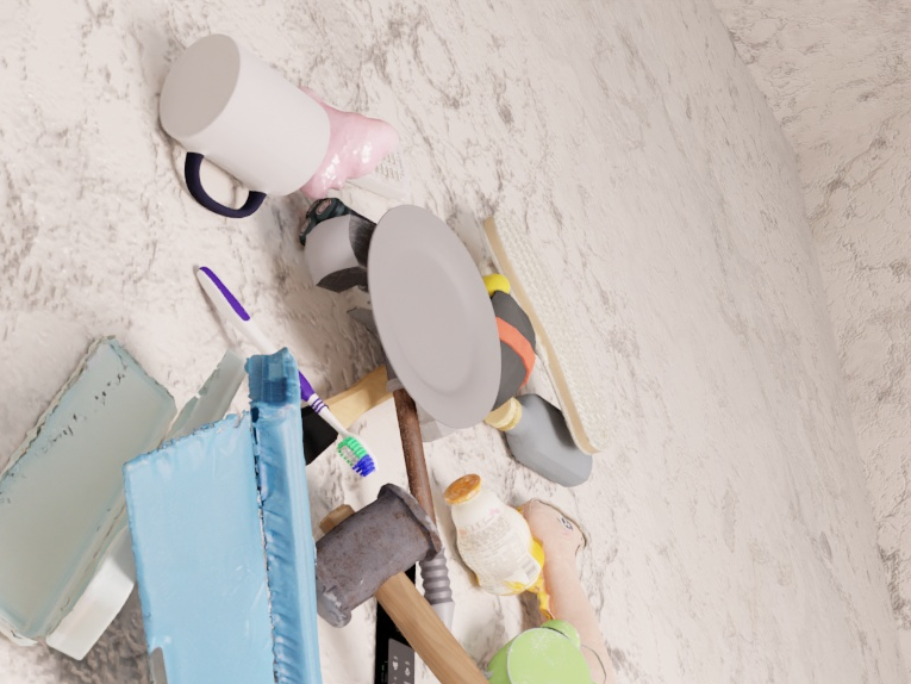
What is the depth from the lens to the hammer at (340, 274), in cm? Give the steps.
Edge pixels: (338, 199), (429, 603)
Real size parallel to the image plane ≈ 31.3 cm
Size in pixels = √((429 − 338)² + (603 − 199)²) = 414 px
Focal length ≈ 1090 px
Distance from the camera = focal length × real size ÷ size in pixels = 1090 × 31.3 ÷ 414 = 82.4 cm
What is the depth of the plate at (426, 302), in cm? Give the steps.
Edge pixels: (406, 204), (463, 428)
Real size parallel to the image plane ≈ 17.8 cm
Size in pixels = √((463 − 406)² + (428 − 204)²) = 231 px
Distance from the camera = focal length × real size ÷ size in pixels = 1090 × 17.8 ÷ 231 = 84.0 cm
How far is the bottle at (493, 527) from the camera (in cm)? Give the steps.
Edge pixels: (459, 476), (521, 592)
Real size parallel to the image plane ≈ 11.3 cm
Size in pixels = √((521 − 459)² + (592 − 476)²) = 132 px
Distance from the camera = focal length × real size ÷ size in pixels = 1090 × 11.3 ÷ 132 = 93.3 cm
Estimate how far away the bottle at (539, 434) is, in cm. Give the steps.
Edge pixels: (510, 399), (578, 485)
Real size parallel to the image plane ≈ 11.0 cm
Size in pixels = √((578 − 510)² + (485 − 399)²) = 110 px
Distance from the camera = focal length × real size ÷ size in pixels = 1090 × 11.0 ÷ 110 = 109.0 cm
